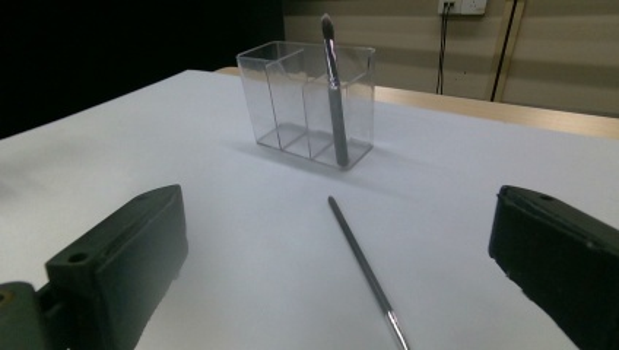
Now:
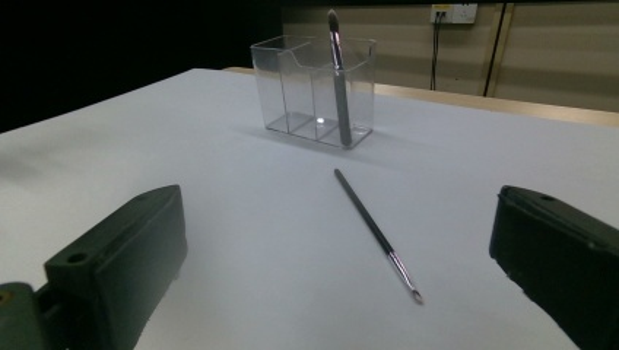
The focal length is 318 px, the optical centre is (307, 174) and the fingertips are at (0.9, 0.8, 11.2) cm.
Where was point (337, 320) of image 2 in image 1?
out of view
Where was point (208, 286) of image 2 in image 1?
out of view
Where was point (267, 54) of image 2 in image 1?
[255, 65]
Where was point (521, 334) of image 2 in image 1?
out of view
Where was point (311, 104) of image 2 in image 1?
[303, 119]
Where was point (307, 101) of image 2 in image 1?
[299, 116]
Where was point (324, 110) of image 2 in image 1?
[318, 127]
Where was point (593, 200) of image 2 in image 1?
out of view
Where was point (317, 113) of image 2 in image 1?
[310, 128]
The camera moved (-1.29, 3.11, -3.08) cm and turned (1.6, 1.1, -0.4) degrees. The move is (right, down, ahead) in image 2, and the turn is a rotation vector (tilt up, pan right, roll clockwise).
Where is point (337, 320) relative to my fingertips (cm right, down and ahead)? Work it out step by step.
Same point in image 1: out of view, so can't triangulate
Depth by eye ≈ 17.9 cm
Right of the camera = (x - centre x) × depth / focal length = (337 - 307) × 17.9 / 318 = 1.7 cm
Down from the camera = (y - centre y) × depth / focal length = (320 - 174) × 17.9 / 318 = 8.2 cm
From the fingertips = (right, down, depth) - fingertips = (1.7, 8.2, 17.9) - (0.9, 0.8, 11.2) = (0.8, 7.4, 6.7) cm
Would the fingertips close on that exact spot? no
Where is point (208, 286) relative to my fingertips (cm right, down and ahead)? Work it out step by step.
Same point in image 1: out of view, so can't triangulate
Depth by eye ≈ 20.7 cm
Right of the camera ≈ -6.6 cm
Down from the camera ≈ 7.3 cm
From the fingertips = (right, down, depth) - fingertips = (-6.6, 7.3, 20.7) - (0.9, 0.8, 11.2) = (-7.5, 6.5, 9.5) cm
Would the fingertips close on that exact spot? no
